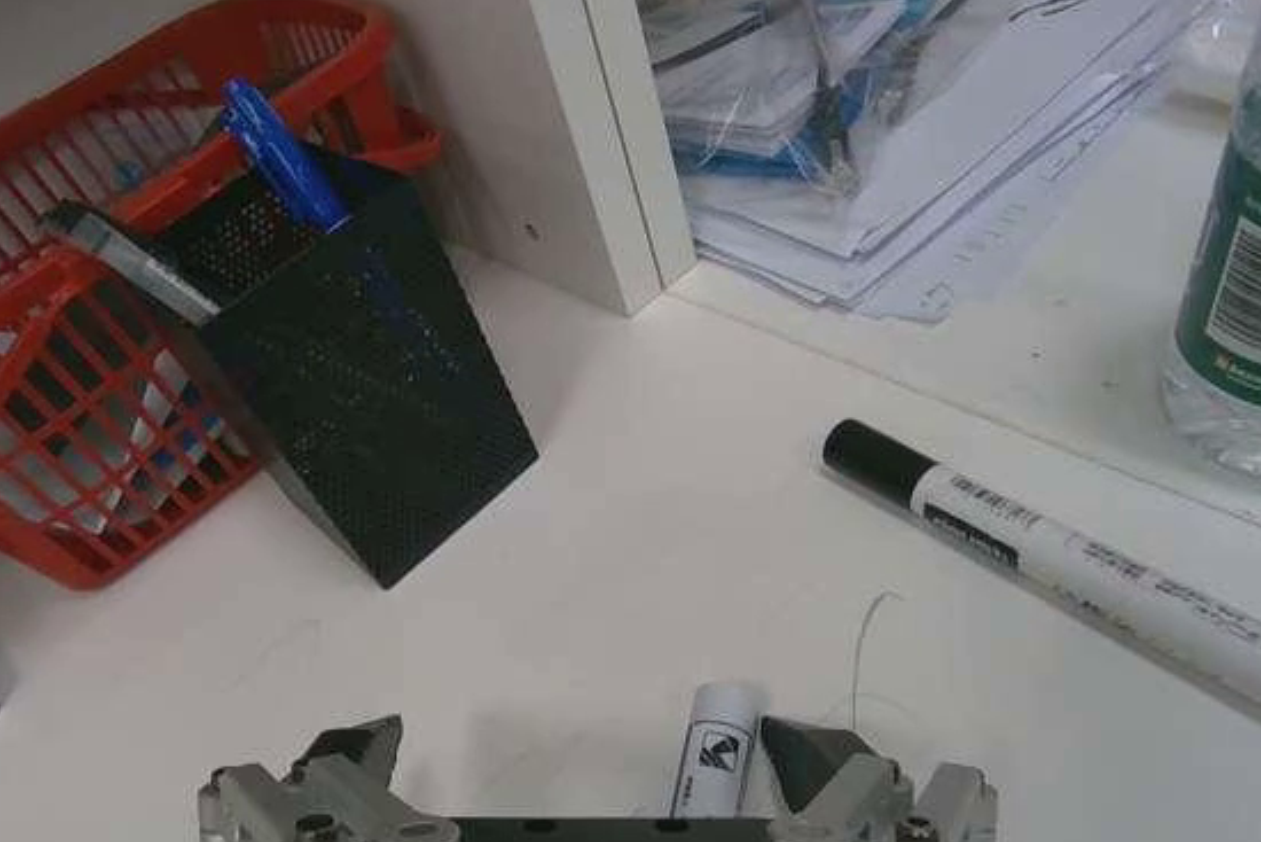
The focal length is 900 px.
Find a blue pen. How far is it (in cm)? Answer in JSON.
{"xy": [287, 164], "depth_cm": 27.0}
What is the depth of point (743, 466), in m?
0.28
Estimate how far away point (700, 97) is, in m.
0.34
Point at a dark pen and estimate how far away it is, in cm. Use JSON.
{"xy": [127, 253], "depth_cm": 25.3}
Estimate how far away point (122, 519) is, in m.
0.33
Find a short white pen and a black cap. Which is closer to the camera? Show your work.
Short white pen: pixel (716, 755), depth ≈ 21.3 cm
Black cap: pixel (876, 460), depth ≈ 24.8 cm
Depths: 21.3 < 24.8
Closer to the camera: short white pen
